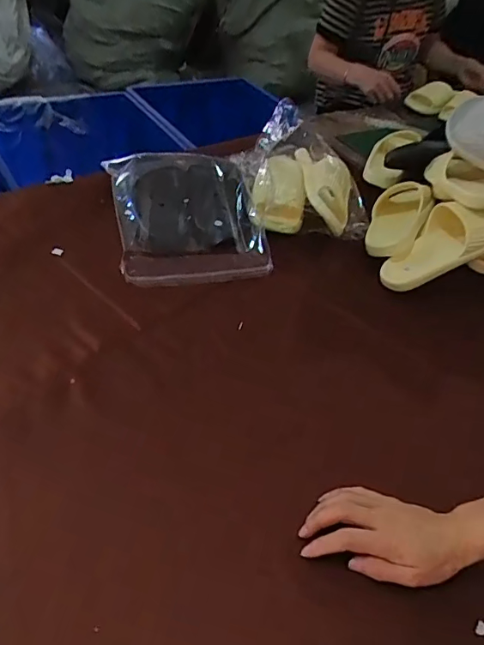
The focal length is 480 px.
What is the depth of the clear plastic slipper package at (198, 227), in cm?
83.1
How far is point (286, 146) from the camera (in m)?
0.84
